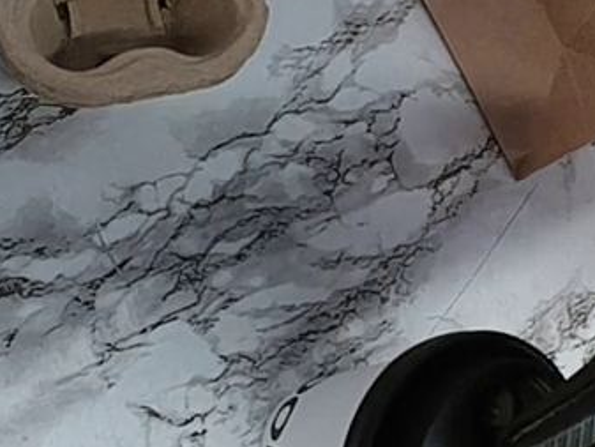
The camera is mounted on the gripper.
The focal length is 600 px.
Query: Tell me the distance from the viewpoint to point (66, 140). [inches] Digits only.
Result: 9.4
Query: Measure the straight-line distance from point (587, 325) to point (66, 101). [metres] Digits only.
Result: 0.312
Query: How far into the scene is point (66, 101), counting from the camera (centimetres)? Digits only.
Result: 19.9
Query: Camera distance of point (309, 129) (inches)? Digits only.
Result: 11.3
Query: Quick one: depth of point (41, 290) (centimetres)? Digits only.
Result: 22.3
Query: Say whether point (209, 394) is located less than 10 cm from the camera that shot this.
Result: No
